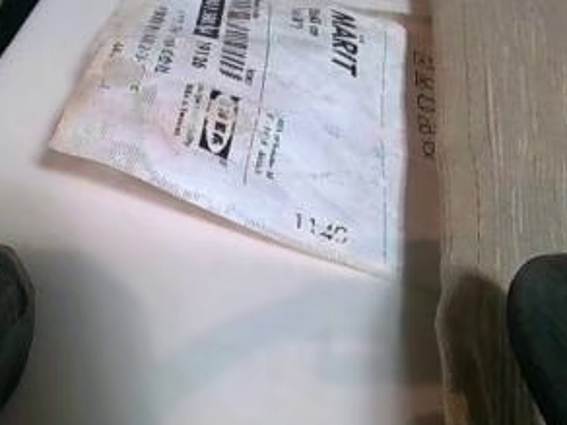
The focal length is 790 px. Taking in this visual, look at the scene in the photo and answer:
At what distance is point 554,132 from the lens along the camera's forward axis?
15.4 centimetres

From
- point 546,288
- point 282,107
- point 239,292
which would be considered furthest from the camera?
point 282,107

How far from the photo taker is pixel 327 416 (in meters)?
0.106

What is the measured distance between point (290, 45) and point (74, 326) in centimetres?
7.2

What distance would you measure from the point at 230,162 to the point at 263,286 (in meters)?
0.022

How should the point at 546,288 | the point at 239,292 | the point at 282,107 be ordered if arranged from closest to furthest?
the point at 546,288 → the point at 239,292 → the point at 282,107

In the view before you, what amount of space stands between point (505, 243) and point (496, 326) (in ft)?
0.060

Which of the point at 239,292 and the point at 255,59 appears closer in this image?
the point at 239,292

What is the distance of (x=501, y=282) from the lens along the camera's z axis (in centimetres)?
12.1

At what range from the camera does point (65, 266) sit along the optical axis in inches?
4.30

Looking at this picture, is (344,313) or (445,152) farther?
(445,152)

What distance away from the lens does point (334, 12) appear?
0.164 metres

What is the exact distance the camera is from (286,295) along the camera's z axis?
0.384 feet

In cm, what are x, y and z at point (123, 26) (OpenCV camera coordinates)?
(-2.9, -3.4, 14.2)

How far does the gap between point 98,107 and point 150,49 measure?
1.9cm

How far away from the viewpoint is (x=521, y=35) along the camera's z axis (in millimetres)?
178

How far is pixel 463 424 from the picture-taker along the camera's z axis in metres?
0.103

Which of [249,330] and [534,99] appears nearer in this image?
[249,330]

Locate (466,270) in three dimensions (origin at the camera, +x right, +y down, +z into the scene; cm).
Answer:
(2.7, 0.9, 12.1)

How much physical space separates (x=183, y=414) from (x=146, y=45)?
0.222ft

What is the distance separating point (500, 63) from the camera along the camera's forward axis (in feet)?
0.544

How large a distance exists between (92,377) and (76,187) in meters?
0.032

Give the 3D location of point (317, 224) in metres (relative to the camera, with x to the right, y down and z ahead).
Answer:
(0.005, 0.002, 0.127)
